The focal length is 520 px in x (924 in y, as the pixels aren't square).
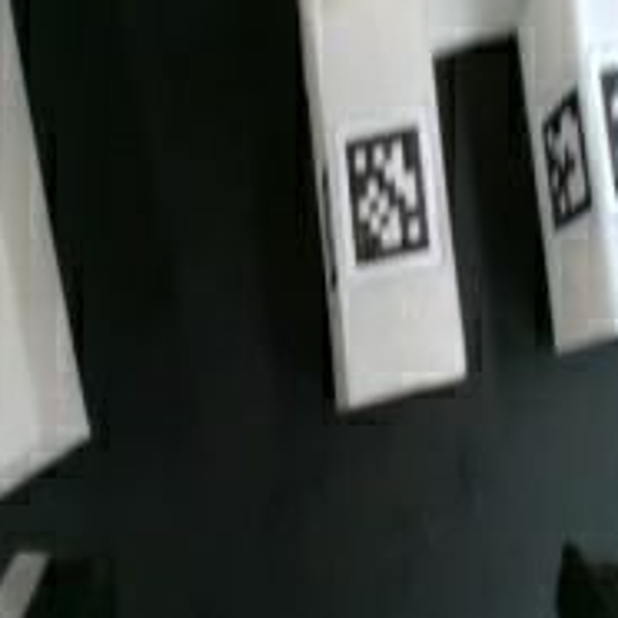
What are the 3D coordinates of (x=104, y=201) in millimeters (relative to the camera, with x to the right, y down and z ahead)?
(-66, -20, 169)

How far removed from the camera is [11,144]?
15.7 centimetres

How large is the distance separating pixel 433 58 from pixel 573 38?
41mm

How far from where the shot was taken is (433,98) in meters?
0.141

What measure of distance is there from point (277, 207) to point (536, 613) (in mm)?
105

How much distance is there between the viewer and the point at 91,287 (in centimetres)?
16.7

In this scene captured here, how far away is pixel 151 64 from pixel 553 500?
149 mm

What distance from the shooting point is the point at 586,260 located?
5.84 inches

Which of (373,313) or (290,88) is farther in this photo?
(290,88)

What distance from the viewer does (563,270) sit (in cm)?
15.8

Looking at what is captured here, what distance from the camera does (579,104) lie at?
0.484ft

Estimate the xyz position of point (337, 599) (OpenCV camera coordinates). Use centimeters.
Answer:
(0.9, 5.0, 15.9)

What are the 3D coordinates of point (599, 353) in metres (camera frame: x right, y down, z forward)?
(0.090, 0.008, 0.164)

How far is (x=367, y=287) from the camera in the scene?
0.136 metres

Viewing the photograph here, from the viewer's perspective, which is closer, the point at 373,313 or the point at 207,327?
the point at 373,313

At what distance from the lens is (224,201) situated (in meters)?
0.169

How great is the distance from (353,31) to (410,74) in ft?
0.054

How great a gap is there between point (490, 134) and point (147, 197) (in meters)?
0.111

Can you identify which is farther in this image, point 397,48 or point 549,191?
point 549,191

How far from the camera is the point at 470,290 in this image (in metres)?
0.166
